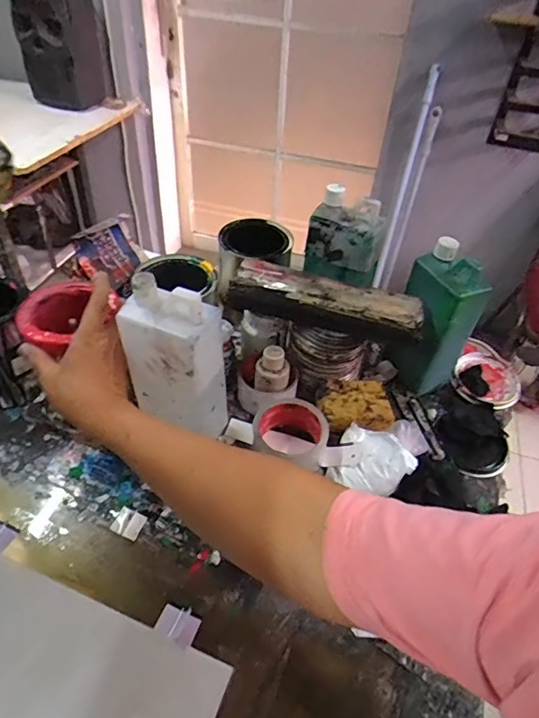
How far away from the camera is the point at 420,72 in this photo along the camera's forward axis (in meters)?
1.479

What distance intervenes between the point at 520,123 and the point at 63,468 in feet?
5.225

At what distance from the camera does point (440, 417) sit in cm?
68.5

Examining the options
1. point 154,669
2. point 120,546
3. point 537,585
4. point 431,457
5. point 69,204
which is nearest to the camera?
point 537,585

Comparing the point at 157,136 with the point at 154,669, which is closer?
the point at 154,669

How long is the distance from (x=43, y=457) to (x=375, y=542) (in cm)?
46.3

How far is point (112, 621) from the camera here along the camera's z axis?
0.475 m

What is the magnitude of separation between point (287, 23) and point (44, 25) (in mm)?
814

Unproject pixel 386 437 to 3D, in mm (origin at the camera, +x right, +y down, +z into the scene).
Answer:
(146, 97, 595)

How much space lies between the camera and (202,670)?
45.5cm

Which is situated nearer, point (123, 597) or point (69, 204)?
point (123, 597)

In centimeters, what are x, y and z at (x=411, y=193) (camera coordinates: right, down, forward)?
(57.2, -67.0, 193.1)

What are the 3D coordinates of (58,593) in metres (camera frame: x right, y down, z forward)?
(-0.214, 0.238, 0.485)

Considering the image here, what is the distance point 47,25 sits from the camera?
59.78 inches

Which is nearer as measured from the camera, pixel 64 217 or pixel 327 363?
pixel 327 363

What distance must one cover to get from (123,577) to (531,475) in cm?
156.8

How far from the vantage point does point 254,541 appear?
0.358 meters

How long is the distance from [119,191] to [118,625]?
1935mm

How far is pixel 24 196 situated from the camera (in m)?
1.714

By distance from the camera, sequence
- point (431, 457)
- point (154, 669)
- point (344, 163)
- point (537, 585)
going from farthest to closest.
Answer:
point (344, 163) → point (431, 457) → point (154, 669) → point (537, 585)

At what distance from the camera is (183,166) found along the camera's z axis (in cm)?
222.9

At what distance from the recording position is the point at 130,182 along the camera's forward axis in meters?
2.079

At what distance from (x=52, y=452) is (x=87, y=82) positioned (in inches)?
60.43
